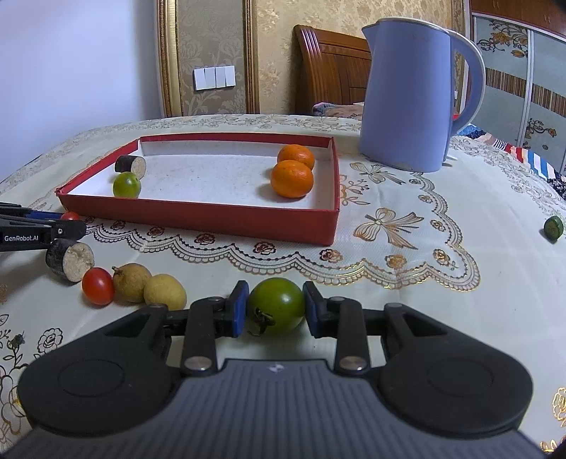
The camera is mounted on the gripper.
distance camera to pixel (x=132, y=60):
79.2 cm.
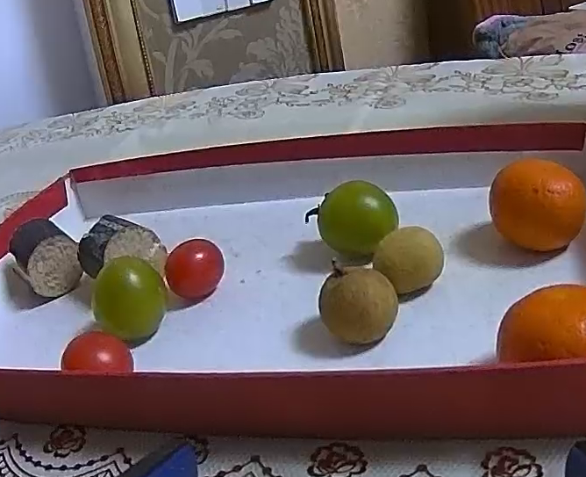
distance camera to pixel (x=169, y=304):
30.0 cm.
